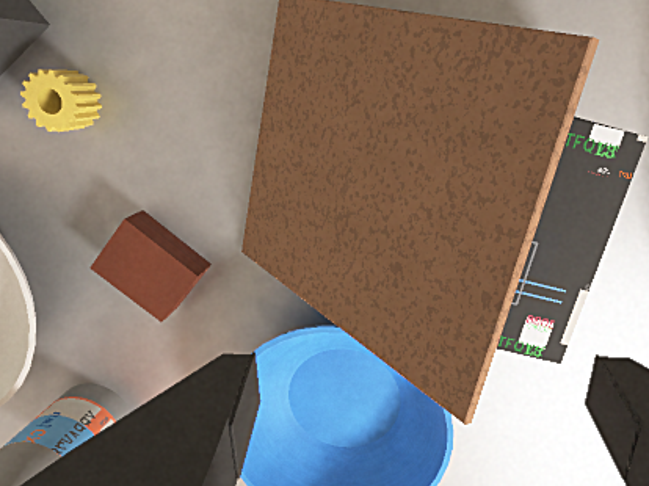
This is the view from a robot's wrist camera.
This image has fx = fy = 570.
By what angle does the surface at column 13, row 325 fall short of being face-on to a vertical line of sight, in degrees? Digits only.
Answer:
30
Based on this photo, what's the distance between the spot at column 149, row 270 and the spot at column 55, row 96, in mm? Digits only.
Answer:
94
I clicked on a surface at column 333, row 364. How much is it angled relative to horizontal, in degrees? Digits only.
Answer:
0
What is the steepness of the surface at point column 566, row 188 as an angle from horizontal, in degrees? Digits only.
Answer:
0
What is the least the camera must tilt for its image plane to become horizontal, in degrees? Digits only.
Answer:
19
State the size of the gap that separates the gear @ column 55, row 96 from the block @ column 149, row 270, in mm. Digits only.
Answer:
47
